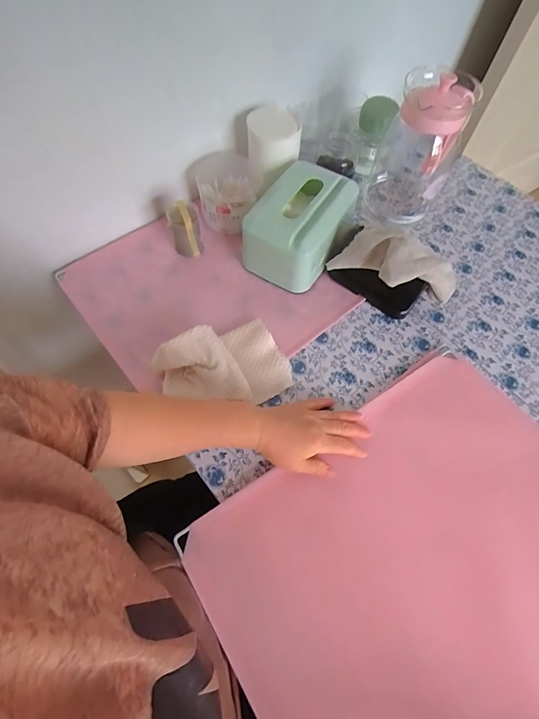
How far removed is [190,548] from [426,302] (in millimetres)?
483

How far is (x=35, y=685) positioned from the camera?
0.164m

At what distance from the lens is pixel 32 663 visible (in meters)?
0.163

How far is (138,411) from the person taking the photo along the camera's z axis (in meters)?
0.344

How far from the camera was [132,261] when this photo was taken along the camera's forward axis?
23.01 inches

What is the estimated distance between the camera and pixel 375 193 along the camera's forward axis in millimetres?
657

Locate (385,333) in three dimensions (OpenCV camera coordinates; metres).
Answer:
(0.175, -0.039, 0.535)

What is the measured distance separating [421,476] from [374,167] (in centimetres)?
54.2

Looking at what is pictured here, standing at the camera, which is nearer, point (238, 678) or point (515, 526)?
point (238, 678)

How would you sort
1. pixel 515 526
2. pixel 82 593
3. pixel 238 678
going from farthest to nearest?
pixel 515 526 > pixel 238 678 > pixel 82 593

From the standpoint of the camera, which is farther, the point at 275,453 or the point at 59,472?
the point at 275,453

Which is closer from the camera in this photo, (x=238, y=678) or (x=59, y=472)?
(x=59, y=472)

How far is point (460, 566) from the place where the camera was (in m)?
0.446

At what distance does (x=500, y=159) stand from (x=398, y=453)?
1.133 m

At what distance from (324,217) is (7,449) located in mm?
456

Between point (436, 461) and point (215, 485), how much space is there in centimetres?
29.9

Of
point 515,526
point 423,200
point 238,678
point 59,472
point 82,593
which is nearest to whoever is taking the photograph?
point 82,593

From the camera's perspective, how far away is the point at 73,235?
18.47 inches

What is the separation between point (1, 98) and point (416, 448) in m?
0.532

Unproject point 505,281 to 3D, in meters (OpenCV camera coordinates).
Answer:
(0.394, -0.130, 0.595)

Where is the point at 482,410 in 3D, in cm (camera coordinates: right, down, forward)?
(28.8, 6.9, 48.1)

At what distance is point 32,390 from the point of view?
0.281 meters

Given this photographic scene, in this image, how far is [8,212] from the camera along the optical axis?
0.371m
